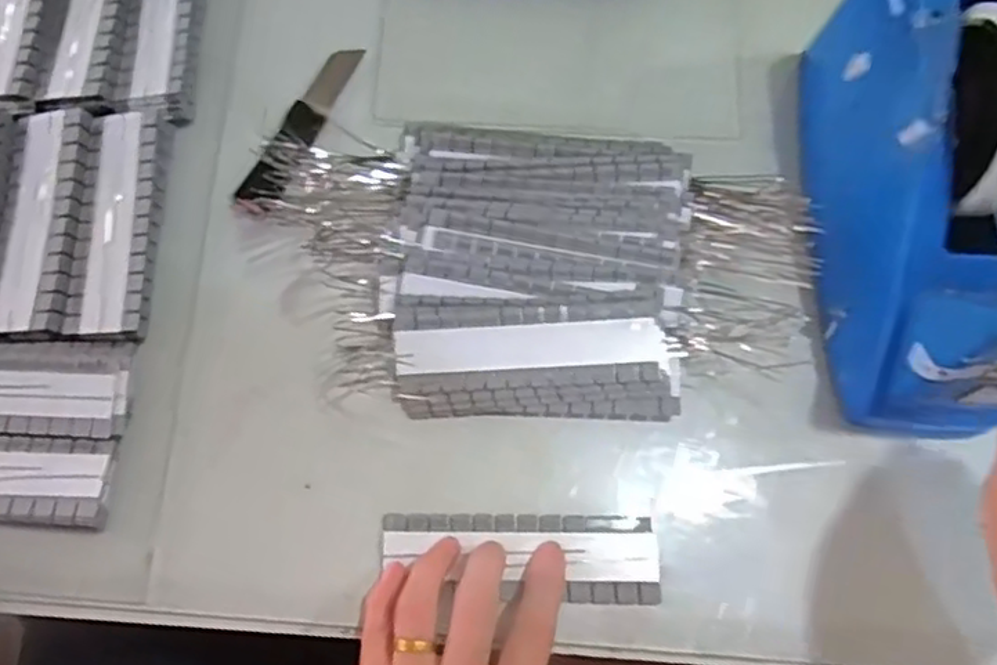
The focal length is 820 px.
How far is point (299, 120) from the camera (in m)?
0.445
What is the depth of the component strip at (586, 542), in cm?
38.1
